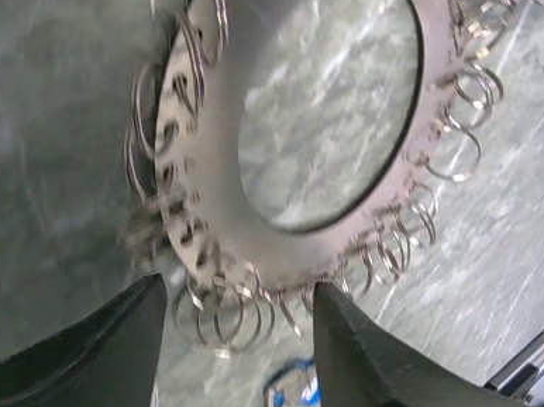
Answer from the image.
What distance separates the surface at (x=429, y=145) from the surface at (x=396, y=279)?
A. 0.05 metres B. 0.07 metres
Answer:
B. 0.07 metres
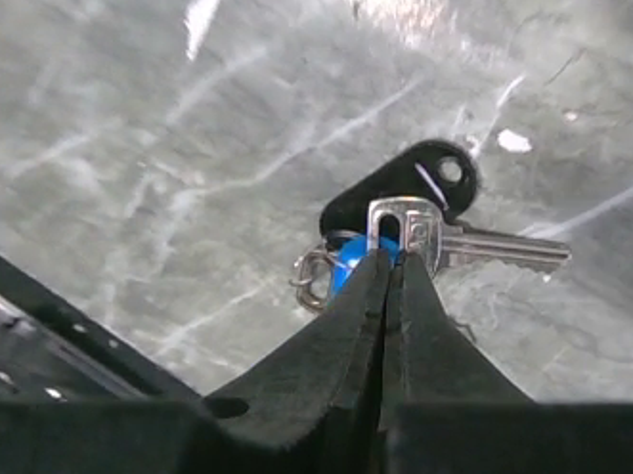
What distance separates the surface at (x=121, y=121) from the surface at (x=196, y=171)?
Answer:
0.03 metres
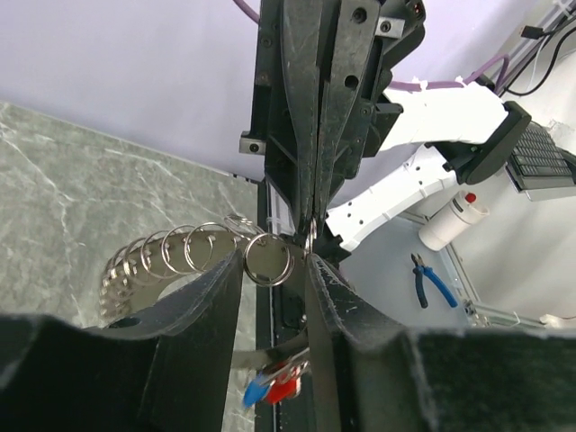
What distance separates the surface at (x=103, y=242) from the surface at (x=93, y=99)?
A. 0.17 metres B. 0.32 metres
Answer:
B. 0.32 metres
